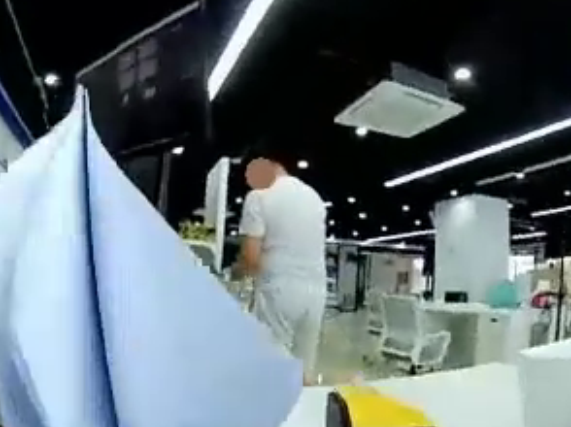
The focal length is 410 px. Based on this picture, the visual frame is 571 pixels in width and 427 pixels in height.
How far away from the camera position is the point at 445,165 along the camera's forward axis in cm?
494.8

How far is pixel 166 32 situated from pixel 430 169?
4745 millimetres

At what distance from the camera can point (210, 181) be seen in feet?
13.323

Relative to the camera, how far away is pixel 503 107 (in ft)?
12.556

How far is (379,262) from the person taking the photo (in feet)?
18.320

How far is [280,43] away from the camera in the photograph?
3.189 meters

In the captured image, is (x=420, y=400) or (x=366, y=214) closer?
(x=420, y=400)

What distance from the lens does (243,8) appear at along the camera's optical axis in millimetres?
2342

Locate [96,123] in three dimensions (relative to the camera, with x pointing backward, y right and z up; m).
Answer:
(-1.078, -0.545, 0.268)

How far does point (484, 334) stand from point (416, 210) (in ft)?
9.025

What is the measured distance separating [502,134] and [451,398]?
4.417 meters

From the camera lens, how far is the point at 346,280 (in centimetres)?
536.1

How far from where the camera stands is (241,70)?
3591 millimetres

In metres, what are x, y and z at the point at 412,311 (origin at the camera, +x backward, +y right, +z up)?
(-3.331, 1.114, -0.827)

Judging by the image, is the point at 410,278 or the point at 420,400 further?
the point at 410,278

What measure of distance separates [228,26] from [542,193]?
559.3 centimetres

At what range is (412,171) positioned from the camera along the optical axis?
5278mm

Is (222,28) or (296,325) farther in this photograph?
(222,28)

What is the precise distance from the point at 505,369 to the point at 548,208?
6275 mm

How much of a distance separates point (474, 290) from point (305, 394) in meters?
5.364

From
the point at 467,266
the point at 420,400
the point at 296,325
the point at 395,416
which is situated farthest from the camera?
the point at 467,266

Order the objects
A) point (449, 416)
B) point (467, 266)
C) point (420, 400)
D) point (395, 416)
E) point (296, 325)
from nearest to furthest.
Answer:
point (395, 416) → point (449, 416) → point (420, 400) → point (296, 325) → point (467, 266)

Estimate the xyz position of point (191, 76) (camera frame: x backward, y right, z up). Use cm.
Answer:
(-87.8, -20.7, 31.4)
